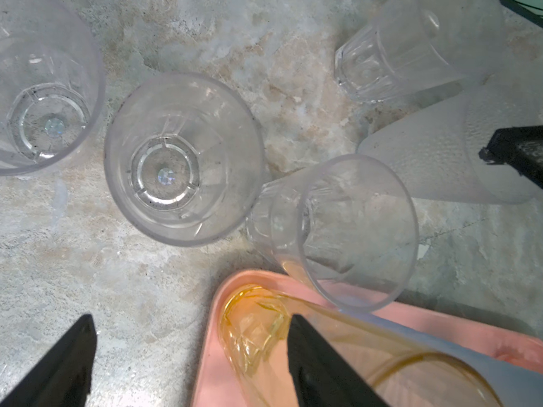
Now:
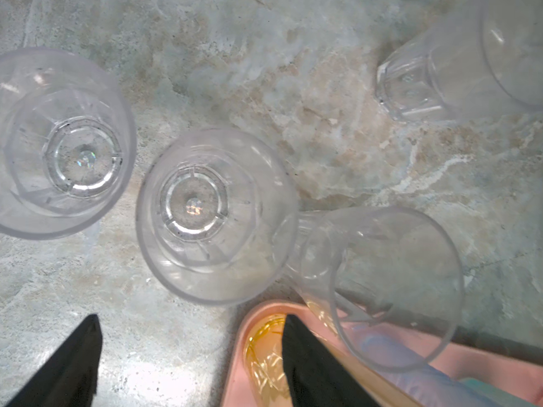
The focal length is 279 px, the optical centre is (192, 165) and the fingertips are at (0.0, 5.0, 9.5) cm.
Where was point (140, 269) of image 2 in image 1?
[111, 241]
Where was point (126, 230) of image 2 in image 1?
[96, 201]
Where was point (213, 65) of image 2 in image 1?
[183, 42]
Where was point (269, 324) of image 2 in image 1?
[243, 292]
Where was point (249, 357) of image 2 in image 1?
[224, 328]
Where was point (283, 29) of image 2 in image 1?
[248, 13]
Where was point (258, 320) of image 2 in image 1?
[232, 291]
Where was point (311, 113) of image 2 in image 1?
[276, 91]
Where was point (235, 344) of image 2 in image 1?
[209, 317]
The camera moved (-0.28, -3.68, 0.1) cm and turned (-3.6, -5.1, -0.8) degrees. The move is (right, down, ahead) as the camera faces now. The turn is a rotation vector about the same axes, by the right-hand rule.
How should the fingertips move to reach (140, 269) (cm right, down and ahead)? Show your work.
Match in image 1: (111, 241)
Lens distortion: small
Without the rotation = (111, 241) rotated by (3.6, 5.1, 0.8) degrees = (137, 220)
Shift in y = 220 - 269 = -49 px
Pixels from centre = 220 - 165 = 55 px
Depth = (focal length × move down - pixels from centre × move ahead) / shift = (279 × (-3.68) - 55 × 0.1) / (-49) = (-1026.72 - 5.5) / (-49) = -1032.22 / (-49) = 21.1 cm
Right of the camera ≈ -3.9 cm
Down from the camera ≈ 7.4 cm
From the fingertips = (right, down, depth) - fingertips = (-3.9, 7.4, 21.1) - (0.0, 5.0, 9.5) = (-3.9, 2.4, 11.6) cm
Is that point where the fingertips would close? no
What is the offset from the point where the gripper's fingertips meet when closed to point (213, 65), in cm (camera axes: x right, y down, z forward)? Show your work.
Match in image 1: (183, 42)
Lens distortion: small
Without the rotation = (183, 42) rotated by (3.6, 5.1, 0.8) degrees = (210, 20)
Shift in y = 20 - 65 = -45 px
Pixels from centre = 20 - 165 = -145 px
Depth = (focal length × move down - pixels from centre × move ahead) / shift = (279 × (-3.68) - (-145) × 0.1) / (-45) = (-1026.72 - (-14.5)) / (-45) = -1012.22 / (-45) = 22.5 cm
Right of the camera ≈ 1.7 cm
Down from the camera ≈ -7.5 cm
From the fingertips = (right, down, depth) - fingertips = (1.7, -7.5, 22.5) - (0.0, 5.0, 9.5) = (1.7, -12.5, 13.0) cm
Is that point where the fingertips would close? no
